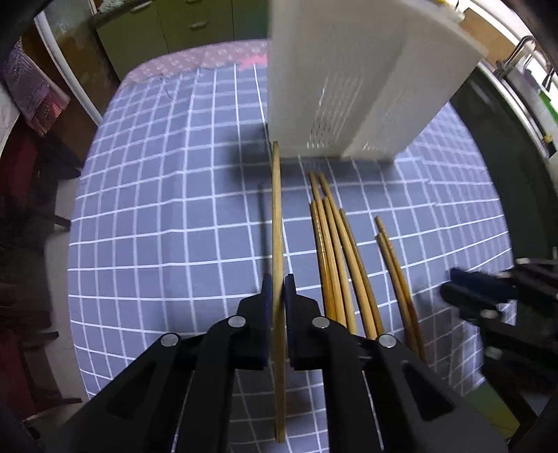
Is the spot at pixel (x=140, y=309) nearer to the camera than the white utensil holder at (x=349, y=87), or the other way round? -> The white utensil holder at (x=349, y=87)
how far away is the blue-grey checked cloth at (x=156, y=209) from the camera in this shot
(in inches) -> 6.6 in
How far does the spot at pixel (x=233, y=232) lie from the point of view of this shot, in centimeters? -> 16.7 cm
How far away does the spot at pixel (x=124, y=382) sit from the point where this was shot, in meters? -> 0.041 m
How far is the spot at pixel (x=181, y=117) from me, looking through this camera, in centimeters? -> 20.0 cm
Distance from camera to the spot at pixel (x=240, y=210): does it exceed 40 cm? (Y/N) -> N
